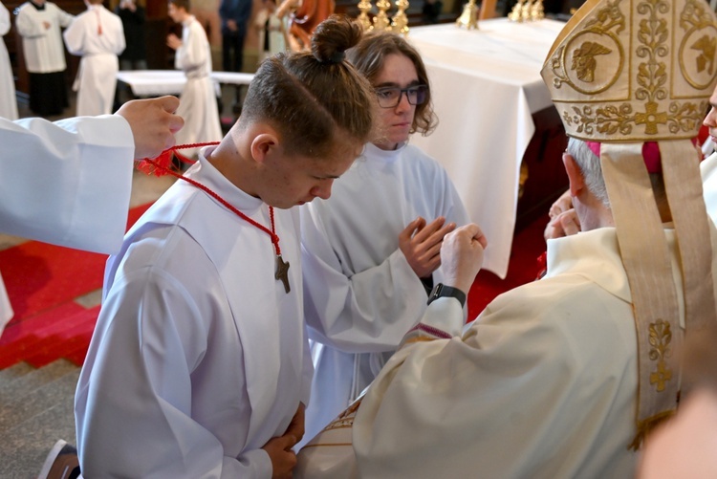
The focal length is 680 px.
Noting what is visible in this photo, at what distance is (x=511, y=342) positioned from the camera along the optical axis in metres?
1.36

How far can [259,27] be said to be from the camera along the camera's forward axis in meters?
9.73

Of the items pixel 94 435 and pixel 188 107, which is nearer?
pixel 94 435

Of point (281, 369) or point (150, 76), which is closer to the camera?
point (281, 369)

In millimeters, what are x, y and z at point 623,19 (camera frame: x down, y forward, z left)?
(-469, 1453, -565)

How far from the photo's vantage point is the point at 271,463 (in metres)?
1.66

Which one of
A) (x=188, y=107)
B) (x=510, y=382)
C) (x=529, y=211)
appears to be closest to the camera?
(x=510, y=382)

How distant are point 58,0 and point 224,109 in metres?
2.75

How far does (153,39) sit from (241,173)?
365 inches

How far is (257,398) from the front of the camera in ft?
5.30

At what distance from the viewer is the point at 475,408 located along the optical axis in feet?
4.47

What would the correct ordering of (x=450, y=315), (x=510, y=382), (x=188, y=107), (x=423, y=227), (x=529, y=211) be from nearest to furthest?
(x=510, y=382) < (x=450, y=315) < (x=423, y=227) < (x=529, y=211) < (x=188, y=107)

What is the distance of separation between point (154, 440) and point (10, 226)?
57 centimetres

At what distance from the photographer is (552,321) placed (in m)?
1.34

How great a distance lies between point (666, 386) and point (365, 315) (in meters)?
1.01

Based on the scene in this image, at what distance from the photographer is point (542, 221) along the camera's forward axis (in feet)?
18.4

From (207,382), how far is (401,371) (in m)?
0.45

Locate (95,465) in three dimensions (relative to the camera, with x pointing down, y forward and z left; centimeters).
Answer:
(48, 144, 56)

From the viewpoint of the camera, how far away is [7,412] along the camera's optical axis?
9.90 ft

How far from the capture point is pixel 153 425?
141 centimetres

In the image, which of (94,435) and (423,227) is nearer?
(94,435)

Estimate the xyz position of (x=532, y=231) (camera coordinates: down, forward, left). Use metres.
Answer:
(-0.06, 5.41, -1.38)

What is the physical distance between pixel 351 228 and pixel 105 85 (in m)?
6.22
